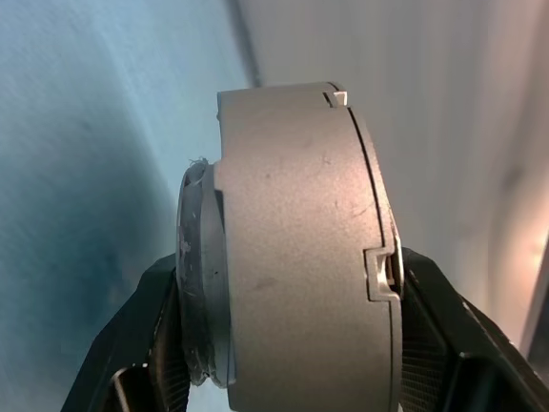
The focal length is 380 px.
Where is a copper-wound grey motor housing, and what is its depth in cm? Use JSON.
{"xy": [289, 270], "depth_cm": 6.6}
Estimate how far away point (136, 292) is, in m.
0.078
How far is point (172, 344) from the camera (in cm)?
7.4
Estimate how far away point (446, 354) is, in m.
0.061
